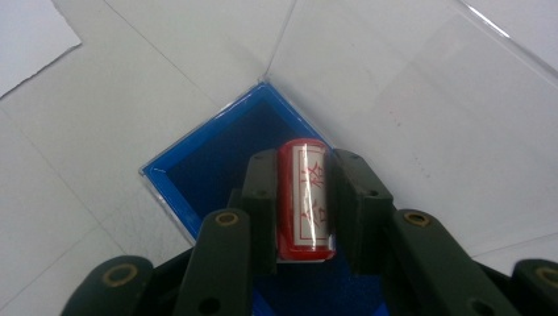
Would you say the red cylindrical stamp at pixel (303, 198) is behind point (531, 154), depth-wise, from the camera's view?
[A] No
[B] Yes
A
quick q: point (541, 41) farther from cam than point (177, 231)?
[A] No
[B] Yes
B
Depth of point (270, 296) from the viewer?
[A] 5.2 in
[B] 11.2 in
A
Out of point (392, 244) and point (54, 199), which is closer in?
[A] point (54, 199)
[B] point (392, 244)
B
